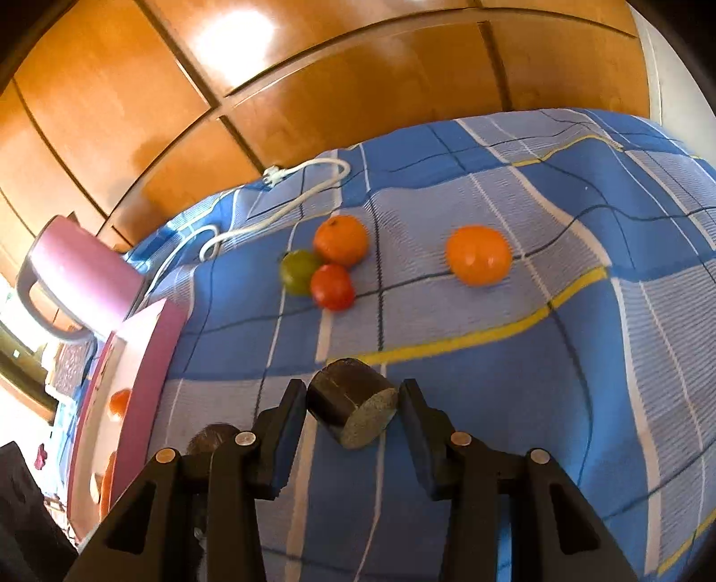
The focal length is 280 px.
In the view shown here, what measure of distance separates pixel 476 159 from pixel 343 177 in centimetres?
14.3

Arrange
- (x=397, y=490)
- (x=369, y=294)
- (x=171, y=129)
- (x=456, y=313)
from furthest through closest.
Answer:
(x=171, y=129) > (x=369, y=294) > (x=456, y=313) > (x=397, y=490)

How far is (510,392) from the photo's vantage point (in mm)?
104

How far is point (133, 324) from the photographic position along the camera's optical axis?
273 millimetres

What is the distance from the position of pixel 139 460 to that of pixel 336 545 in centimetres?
18.6

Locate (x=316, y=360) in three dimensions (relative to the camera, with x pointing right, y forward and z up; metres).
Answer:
(-0.021, 0.163, -0.030)

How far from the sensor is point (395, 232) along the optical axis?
20.0cm

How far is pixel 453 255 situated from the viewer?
14.3cm

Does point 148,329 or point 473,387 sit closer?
point 473,387

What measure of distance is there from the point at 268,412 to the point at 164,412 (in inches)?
6.59

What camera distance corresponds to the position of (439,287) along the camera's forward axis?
0.515 feet

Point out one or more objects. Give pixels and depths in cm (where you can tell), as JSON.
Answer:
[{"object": "wooden wardrobe", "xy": [313, 90], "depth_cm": 28.3}, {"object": "mandarin", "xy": [341, 240], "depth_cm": 18.2}, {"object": "red tomato", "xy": [332, 287], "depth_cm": 16.6}, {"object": "orange", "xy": [479, 255], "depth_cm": 13.0}, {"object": "white cable", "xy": [293, 205]}, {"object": "green tomato", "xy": [298, 271], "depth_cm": 18.4}]

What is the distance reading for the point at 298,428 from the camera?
0.098 metres

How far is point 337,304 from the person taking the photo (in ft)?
0.554

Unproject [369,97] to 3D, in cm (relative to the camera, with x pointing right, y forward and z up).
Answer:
(2.4, 29.3, 29.2)

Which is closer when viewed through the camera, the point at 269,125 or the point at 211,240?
the point at 211,240

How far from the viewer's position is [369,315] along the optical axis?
167 millimetres

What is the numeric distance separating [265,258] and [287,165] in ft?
0.727
